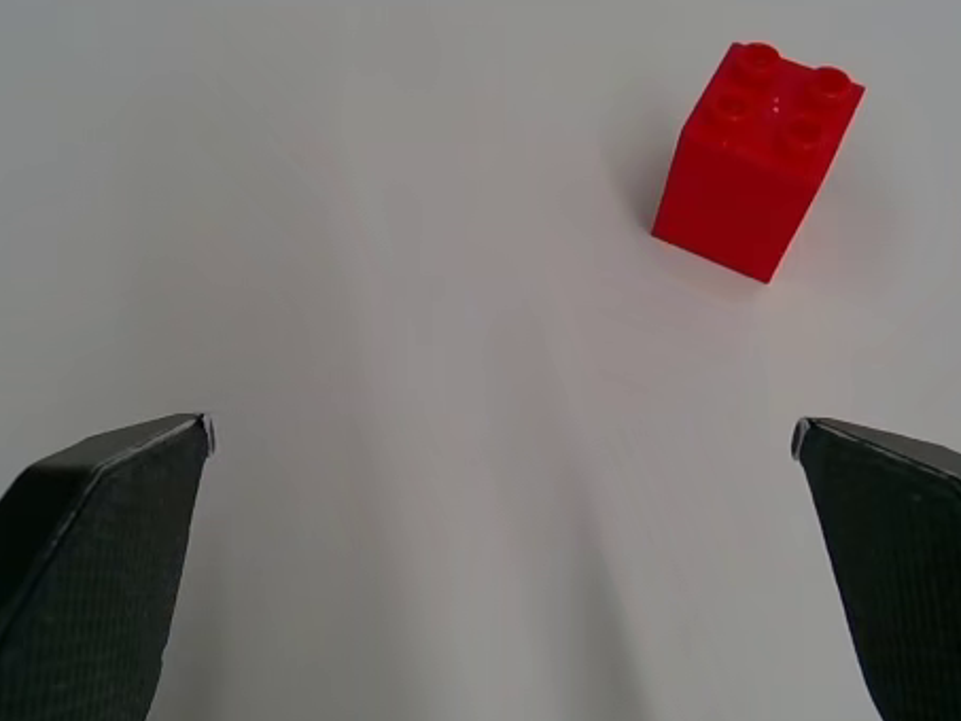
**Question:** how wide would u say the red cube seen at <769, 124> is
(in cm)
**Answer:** ~3.0 cm

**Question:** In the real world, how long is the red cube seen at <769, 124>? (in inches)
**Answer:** ~1.8 in

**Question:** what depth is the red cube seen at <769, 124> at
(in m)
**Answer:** ~0.175 m

